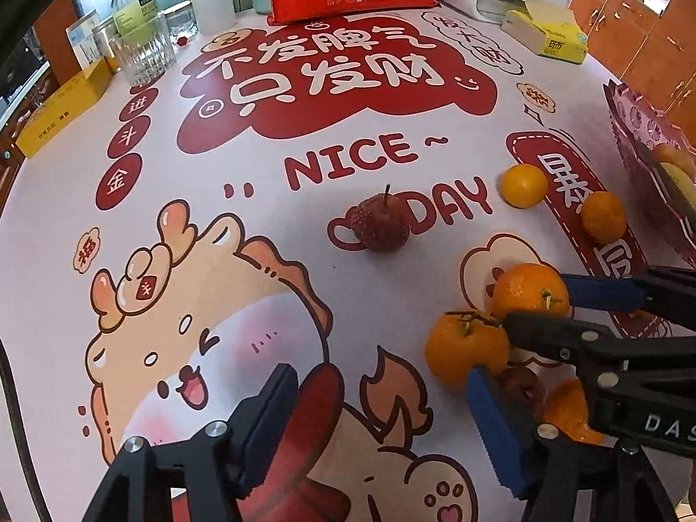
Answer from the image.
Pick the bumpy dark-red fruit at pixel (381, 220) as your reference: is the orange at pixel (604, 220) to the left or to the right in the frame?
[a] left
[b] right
[b]
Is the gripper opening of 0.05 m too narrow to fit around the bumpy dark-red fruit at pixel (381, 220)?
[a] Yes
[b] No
[b]
